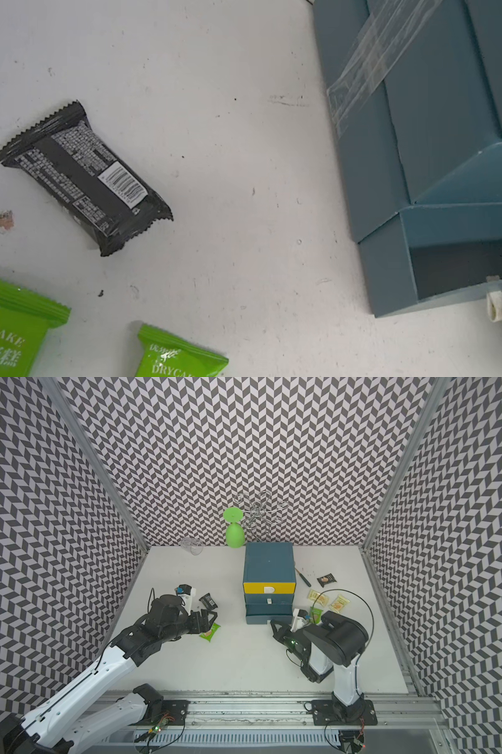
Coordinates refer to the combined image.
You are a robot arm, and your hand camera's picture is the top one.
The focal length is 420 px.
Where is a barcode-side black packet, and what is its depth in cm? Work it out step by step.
Location: (84, 178)
Endpoints: (32, 124), (131, 239)
Apparent span = √((131 − 32)² + (239 − 124)²) = 152 px
Real span ≈ 8.7 cm
Depth = focal length × real span / apparent span = 420 × 8.7 / 152 = 24.0 cm
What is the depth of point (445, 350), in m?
0.34
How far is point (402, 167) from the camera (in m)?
0.27
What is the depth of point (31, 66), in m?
0.27
